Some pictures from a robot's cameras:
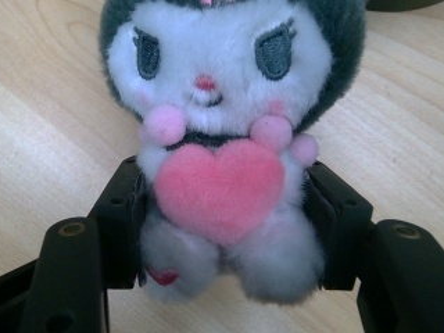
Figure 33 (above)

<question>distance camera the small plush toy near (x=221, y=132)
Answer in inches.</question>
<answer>2.5 in</answer>
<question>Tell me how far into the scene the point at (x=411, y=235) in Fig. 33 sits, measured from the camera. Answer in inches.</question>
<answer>2.7 in</answer>
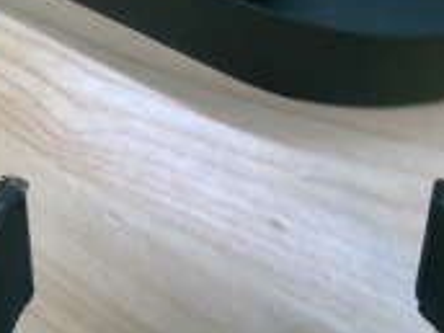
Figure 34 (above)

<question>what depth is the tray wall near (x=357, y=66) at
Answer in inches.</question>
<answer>5.6 in</answer>
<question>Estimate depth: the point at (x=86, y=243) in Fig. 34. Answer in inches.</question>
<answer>5.4 in</answer>
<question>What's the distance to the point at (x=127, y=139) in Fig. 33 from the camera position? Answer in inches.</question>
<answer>6.0 in</answer>
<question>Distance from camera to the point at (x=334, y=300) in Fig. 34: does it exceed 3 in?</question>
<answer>yep</answer>
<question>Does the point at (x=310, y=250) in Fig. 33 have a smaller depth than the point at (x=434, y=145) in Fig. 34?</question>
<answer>yep</answer>
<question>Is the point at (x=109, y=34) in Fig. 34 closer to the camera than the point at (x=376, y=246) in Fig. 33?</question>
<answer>nope</answer>
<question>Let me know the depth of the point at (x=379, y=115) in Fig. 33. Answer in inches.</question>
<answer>6.4 in</answer>
